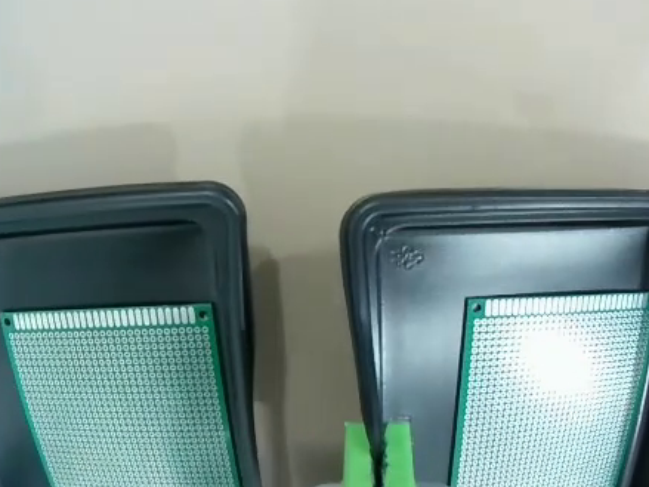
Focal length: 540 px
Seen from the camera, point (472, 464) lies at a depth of 16.5 centimeters.
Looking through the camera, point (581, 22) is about 15.3 centimeters away.
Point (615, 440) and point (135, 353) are 17.7 centimeters apart.
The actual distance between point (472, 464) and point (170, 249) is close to 12.1 centimeters.
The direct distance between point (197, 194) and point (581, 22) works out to 13.3 centimeters.
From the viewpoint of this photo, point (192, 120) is 15.5 centimeters away.
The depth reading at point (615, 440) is 17.1 centimeters.
